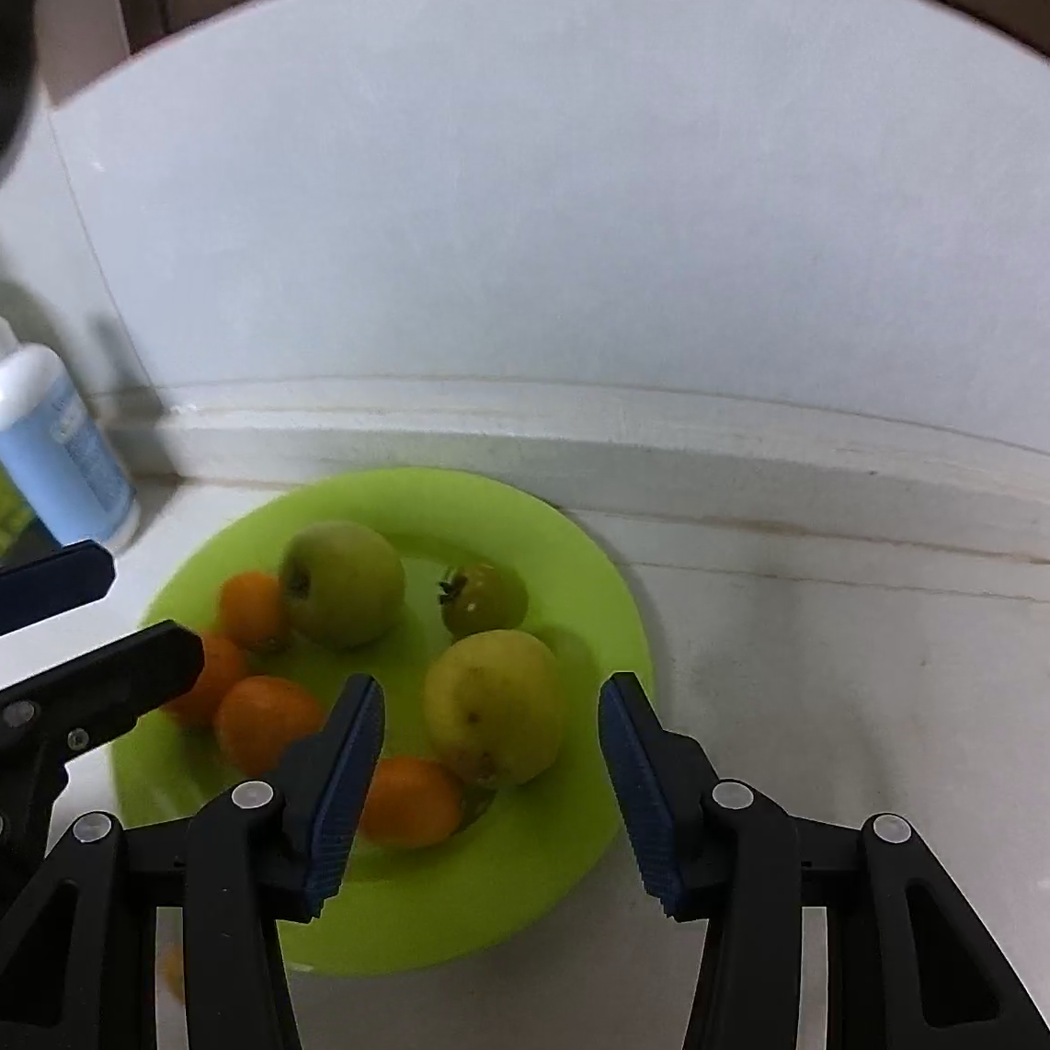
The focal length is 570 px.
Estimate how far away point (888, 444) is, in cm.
21.1
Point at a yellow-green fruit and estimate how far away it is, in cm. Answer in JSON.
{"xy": [495, 707], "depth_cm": 15.5}
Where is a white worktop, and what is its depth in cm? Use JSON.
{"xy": [897, 684], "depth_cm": 18.9}
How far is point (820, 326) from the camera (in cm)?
18.8
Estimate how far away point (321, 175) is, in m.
0.186
